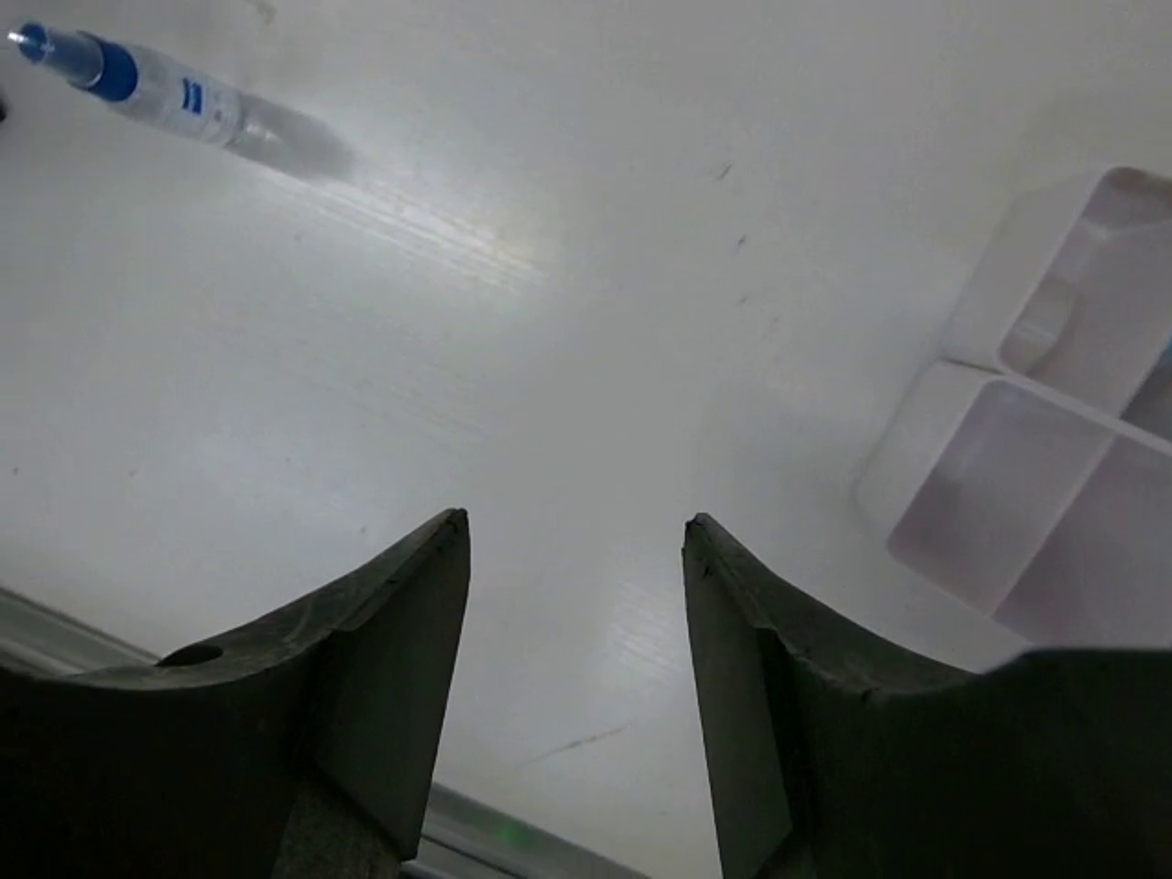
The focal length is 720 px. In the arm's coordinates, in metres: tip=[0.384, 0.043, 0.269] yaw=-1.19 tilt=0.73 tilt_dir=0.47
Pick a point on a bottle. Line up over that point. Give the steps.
Bottle: at (174, 92)
Going straight down, the gripper lands at: (627, 404)
Error right in the picture ≈ -0.199 m
Error up in the picture ≈ 0.144 m
Picture right, in the arm's axes = (cos(yaw), sin(yaw)) = (cos(-1.19), sin(-1.19)) = (0.372, -0.928)
Picture up, in the arm's axes = (-sin(yaw), cos(yaw)) = (0.928, 0.372)
Move = error right × picture right + error up × picture up = -0.199 × (0.372, -0.928) + 0.144 × (0.928, 0.372) = (0.060, 0.238) m
Target = tip + move = (0.384, 0.043) + (0.060, 0.238) = (0.444, 0.281) m
Length of the move = √(0.060² + 0.238²) = 0.245 m
Lined up before the move (within 0.02 m)? 0.245 ≥ 0.02, so no
